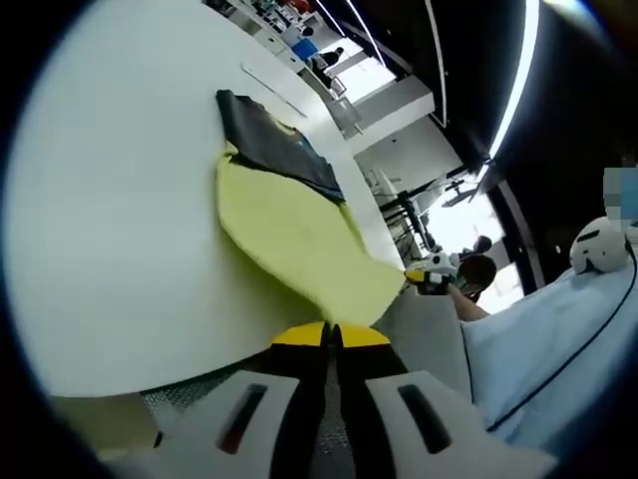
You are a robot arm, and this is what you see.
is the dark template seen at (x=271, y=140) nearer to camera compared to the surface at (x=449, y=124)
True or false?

True.

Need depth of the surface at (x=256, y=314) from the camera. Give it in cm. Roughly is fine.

Roughly 18cm from the viewpoint.

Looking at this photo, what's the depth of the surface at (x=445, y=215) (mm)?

It's about 4146mm away.

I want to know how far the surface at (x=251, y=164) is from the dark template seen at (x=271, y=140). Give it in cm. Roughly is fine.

It's about 9cm.

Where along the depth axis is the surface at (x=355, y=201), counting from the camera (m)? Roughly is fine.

0.65m or so.

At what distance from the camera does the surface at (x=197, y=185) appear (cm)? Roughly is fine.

Looks like 18cm.

